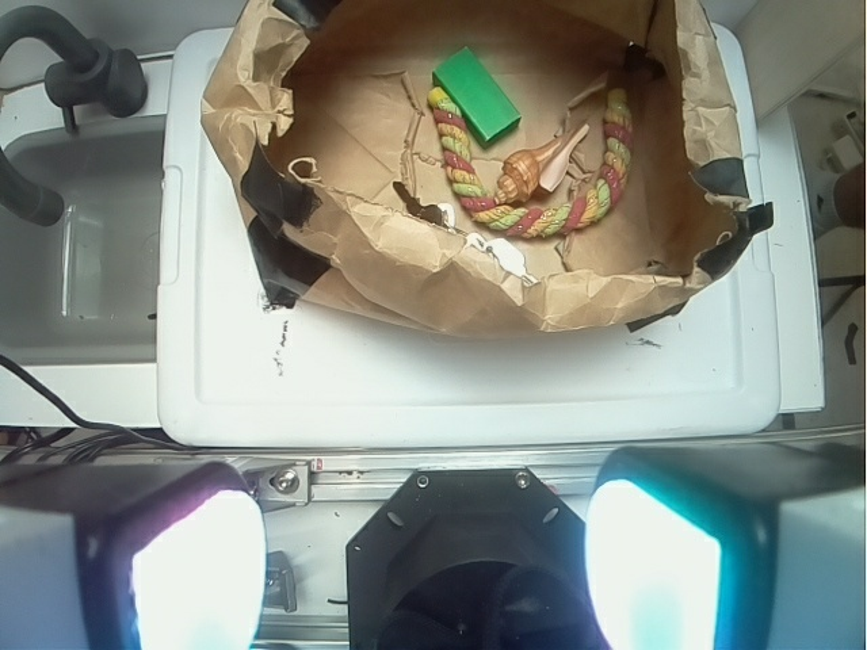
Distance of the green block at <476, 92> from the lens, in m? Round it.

0.29

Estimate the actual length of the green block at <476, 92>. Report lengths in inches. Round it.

3

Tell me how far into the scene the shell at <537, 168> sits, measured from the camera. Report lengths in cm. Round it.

28

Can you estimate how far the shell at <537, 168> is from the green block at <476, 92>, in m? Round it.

0.07

